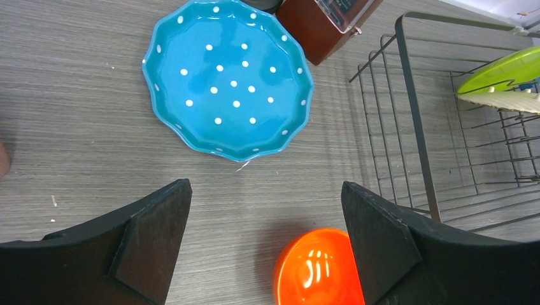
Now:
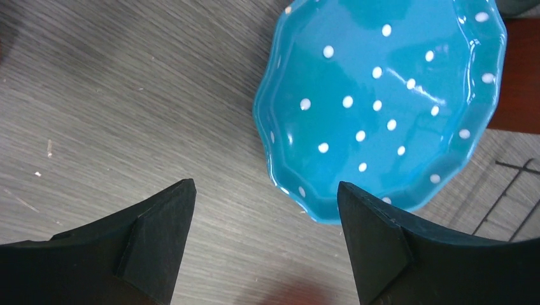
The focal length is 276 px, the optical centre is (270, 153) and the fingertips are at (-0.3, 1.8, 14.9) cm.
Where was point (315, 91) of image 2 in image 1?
[191, 93]
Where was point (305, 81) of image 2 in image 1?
[181, 91]
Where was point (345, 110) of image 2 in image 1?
[215, 95]
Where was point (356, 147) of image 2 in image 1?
[238, 111]
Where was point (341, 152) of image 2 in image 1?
[232, 118]
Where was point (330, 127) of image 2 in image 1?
[214, 108]
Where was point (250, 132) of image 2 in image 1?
[169, 136]
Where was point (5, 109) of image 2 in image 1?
[21, 188]
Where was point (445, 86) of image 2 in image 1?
[266, 54]
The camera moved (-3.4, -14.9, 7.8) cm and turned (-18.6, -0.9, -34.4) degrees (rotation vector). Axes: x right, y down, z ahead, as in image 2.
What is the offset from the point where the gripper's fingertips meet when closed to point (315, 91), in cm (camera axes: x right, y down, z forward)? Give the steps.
Same point in image 1: (191, 93)
Lens distortion: small
Without the rotation = (191, 93) rotated by (18.6, 0.9, 34.4) degrees = (267, -47)
Disparity in y = -47 - 91 = -138 px
Pixels from centre = -47 - 153 = -200 px
Depth = (focal length · move down - pixels from centre · move ahead) / disparity = (276 · (-14.9) - (-200) · 7.8) / (-138) = (-4112.4 - (-1560)) / (-138) = -2552.4 / (-138) = 18.5 cm
Right of the camera = (x - centre x) · depth / focal length = (315 - 270) · 18.5 / 276 = 3.0 cm
Down from the camera = (y - centre y) · depth / focal length = (91 - 153) · 18.5 / 276 = -4.2 cm
Offset = (right, down, depth) - fingertips = (3.0, -4.2, 18.5) - (-0.3, 1.8, 14.9) = (3.3, -6.0, 3.6) cm
Between the fingers? no
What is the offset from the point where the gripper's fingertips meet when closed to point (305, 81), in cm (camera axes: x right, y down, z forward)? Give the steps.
Same point in image 1: (181, 91)
Lens distortion: small
Without the rotation = (181, 91) rotated by (18.6, 0.9, 34.4) degrees = (259, -57)
Disparity in y = -57 - 81 = -138 px
Pixels from centre = -57 - 153 = -210 px
Depth = (focal length · move down - pixels from centre · move ahead) / disparity = (276 · (-14.9) - (-210) · 7.8) / (-138) = (-4112.4 - (-1638)) / (-138) = -2474.4 / (-138) = 17.9 cm
Right of the camera = (x - centre x) · depth / focal length = (305 - 270) · 17.9 / 276 = 2.3 cm
Down from the camera = (y - centre y) · depth / focal length = (81 - 153) · 17.9 / 276 = -4.7 cm
Offset = (right, down, depth) - fingertips = (2.3, -4.7, 17.9) - (-0.3, 1.8, 14.9) = (2.6, -6.5, 3.0) cm
Between the fingers? no
